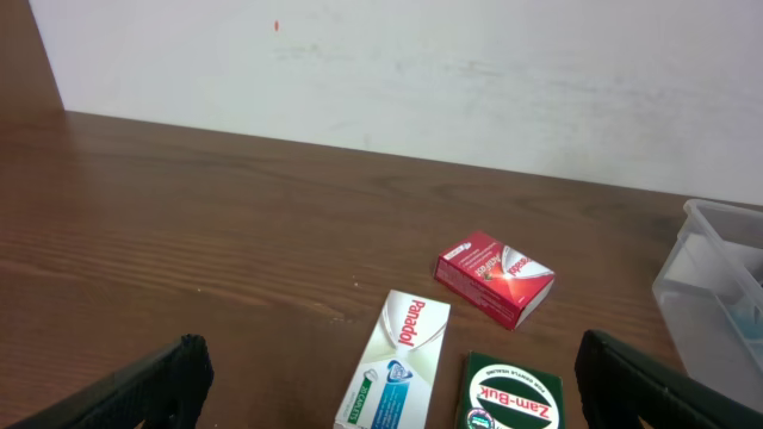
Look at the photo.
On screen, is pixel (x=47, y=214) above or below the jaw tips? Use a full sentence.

In the picture, pixel (x=47, y=214) is above the jaw tips.

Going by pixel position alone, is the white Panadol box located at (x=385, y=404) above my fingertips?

No.

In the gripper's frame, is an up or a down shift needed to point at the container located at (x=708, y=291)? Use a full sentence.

In the gripper's own frame, the vertical direction toward the container located at (x=708, y=291) is down.

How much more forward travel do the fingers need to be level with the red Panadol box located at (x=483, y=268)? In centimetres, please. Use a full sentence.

To be level with the red Panadol box located at (x=483, y=268), the gripper must still advance 22.0 centimetres.

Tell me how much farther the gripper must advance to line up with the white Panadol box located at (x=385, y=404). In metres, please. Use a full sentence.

To be level with the white Panadol box located at (x=385, y=404), the gripper must still advance 0.087 metres.

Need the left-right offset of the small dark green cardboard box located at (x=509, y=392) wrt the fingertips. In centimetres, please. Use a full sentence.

Compared with the fingertips, the small dark green cardboard box located at (x=509, y=392) sits off to the side by 8.2 centimetres to the right.

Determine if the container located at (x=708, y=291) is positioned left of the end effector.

no

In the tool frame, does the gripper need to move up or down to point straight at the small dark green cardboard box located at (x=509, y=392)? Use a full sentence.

In gripper coordinates, pointing straight at the small dark green cardboard box located at (x=509, y=392) requires the gripper to move down.

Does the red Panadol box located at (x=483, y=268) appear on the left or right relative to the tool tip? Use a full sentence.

Measured against the claw, the red Panadol box located at (x=483, y=268) lies right.

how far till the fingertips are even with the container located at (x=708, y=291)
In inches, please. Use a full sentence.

The container located at (x=708, y=291) lies ahead of the gripper tips, along the gripper axis, by 6.8 inches.

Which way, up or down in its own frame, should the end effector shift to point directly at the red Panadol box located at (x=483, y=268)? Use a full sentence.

To aim directly at the red Panadol box located at (x=483, y=268), the end effector must shift, in its own frame, down.

